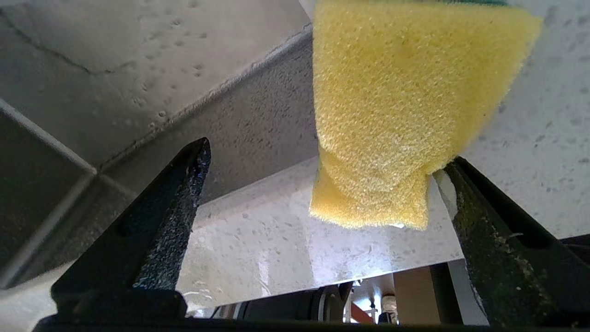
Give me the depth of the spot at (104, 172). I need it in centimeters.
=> 47.5
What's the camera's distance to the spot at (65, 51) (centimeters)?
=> 37.7
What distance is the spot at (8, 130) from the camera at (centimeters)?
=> 44.5
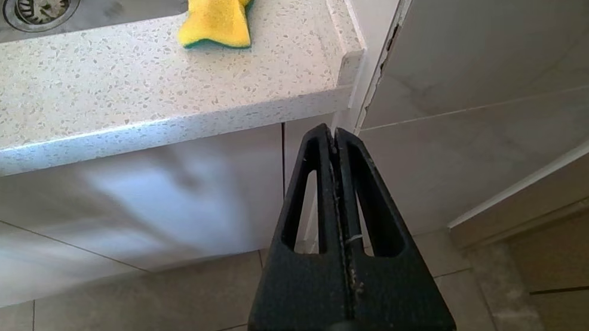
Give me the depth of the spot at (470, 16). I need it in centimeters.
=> 24.4
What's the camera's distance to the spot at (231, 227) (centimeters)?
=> 78.8
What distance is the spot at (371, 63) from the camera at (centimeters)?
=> 28.0
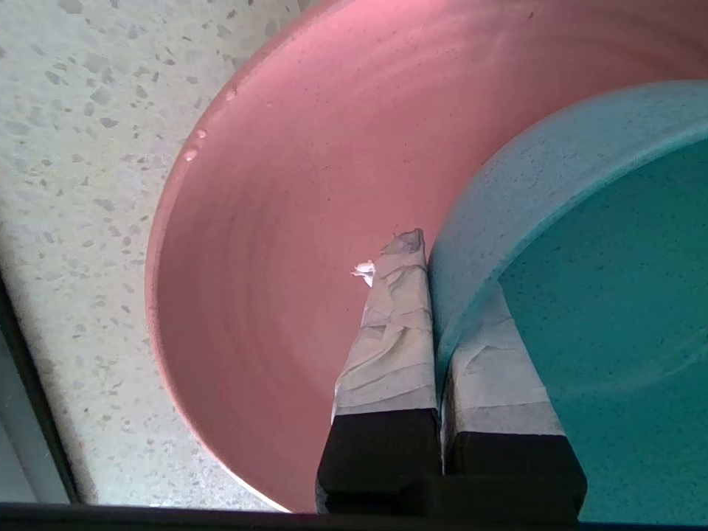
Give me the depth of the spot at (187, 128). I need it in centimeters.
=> 13.8
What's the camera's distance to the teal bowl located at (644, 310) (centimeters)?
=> 16.0
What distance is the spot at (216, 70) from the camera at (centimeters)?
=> 13.0
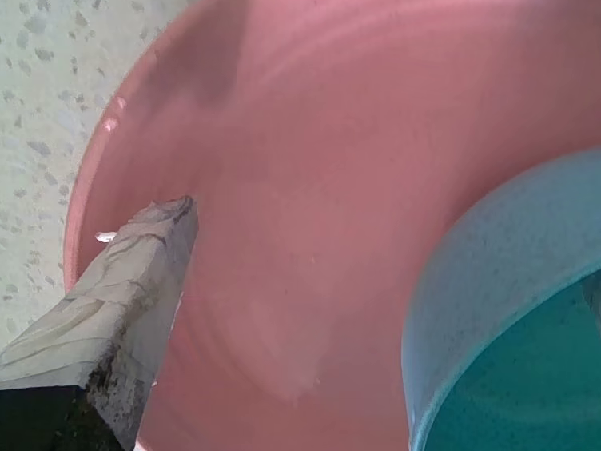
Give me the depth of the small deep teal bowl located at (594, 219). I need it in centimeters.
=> 9.4
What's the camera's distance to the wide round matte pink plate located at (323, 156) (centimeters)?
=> 13.8
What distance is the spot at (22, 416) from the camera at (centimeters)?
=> 7.3
